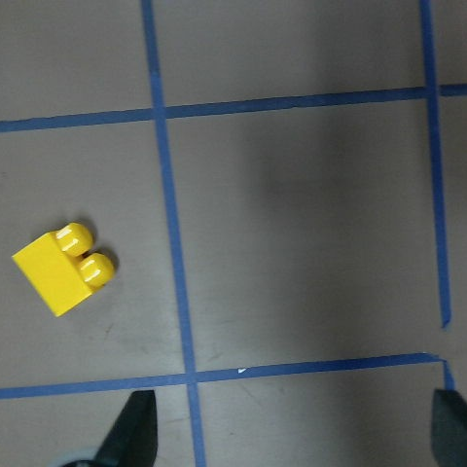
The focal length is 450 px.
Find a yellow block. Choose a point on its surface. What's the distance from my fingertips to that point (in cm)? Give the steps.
Where the fingertips would meet: at (297, 397), depth ~ 16.0 cm
Yellow block: at (63, 269), depth ~ 37.7 cm
Forward = object depth - fingertip depth = 37.7 - 16.0 = 21.7 cm
Right of the fingertips ~ -17.8 cm
Down from the fingertips ~ -2.9 cm
Straight-line distance = sqrt(forward**2 + right**2 + down**2) = sqrt(21.7**2 + (-17.8)**2 + (-2.9)**2) = 28.2 cm
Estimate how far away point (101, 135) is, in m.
0.397
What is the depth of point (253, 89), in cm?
39.6
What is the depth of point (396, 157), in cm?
40.5
